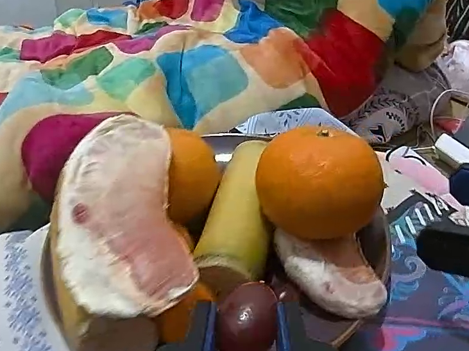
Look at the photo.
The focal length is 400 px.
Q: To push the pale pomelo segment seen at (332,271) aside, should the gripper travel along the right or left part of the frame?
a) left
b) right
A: b) right
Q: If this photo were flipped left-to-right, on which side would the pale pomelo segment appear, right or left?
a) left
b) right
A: a) left
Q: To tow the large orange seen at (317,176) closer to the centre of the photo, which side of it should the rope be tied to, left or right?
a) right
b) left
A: b) left
